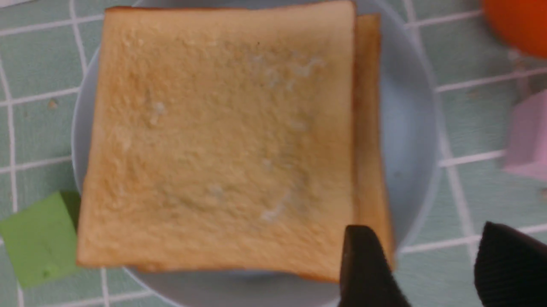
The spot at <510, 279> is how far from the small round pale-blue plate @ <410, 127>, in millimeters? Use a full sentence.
The estimated distance from the spot at <510, 279> to the small round pale-blue plate @ <410, 127> is 119 mm.

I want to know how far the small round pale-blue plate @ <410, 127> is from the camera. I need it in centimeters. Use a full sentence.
Looking through the camera, the small round pale-blue plate @ <410, 127> is about 20.6 cm away.

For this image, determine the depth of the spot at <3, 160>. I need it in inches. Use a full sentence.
Looking through the camera, the spot at <3, 160> is about 9.2 in away.

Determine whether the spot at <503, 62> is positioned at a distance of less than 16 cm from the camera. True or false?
false

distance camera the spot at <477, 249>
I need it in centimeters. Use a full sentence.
The spot at <477, 249> has a depth from the camera of 11.2 cm.

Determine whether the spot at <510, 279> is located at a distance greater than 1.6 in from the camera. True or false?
true

